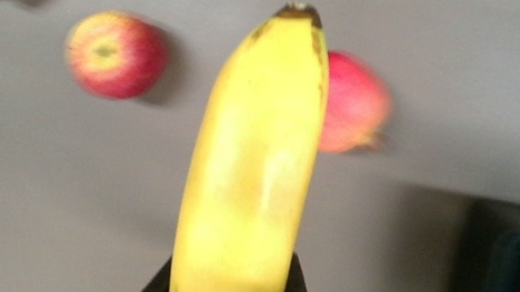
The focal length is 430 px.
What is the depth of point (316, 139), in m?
0.12
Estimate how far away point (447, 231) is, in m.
0.38
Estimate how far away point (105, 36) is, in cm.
33.4
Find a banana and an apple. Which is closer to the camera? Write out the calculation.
Banana: at (250, 171), depth ≈ 11.8 cm
Apple: at (117, 52), depth ≈ 33.4 cm
Comparison: 11.8 < 33.4
Closer to the camera: banana
